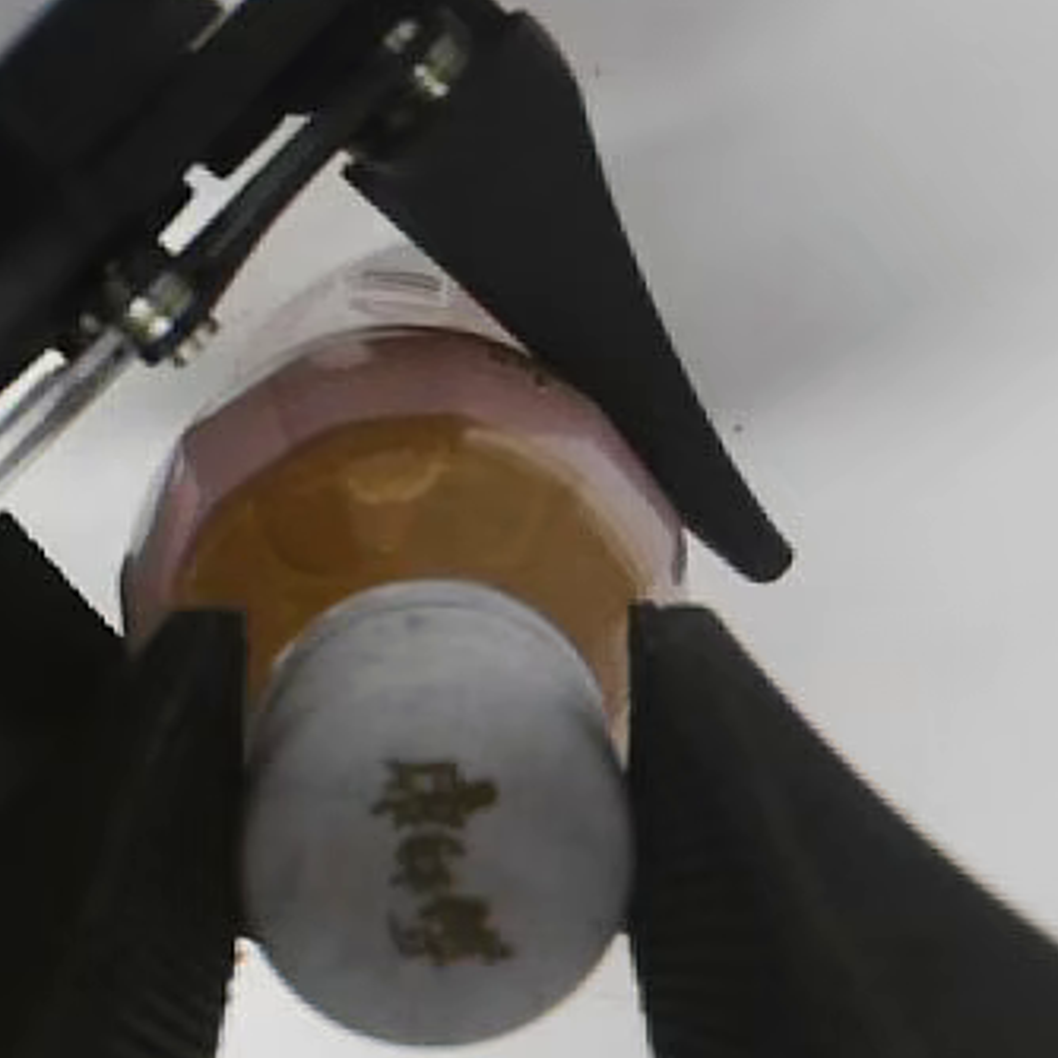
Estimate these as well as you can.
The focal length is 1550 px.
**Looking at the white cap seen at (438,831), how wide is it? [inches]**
1.0 in

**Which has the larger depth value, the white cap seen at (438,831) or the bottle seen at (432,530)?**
The bottle

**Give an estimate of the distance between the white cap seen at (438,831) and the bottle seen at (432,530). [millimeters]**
40 mm

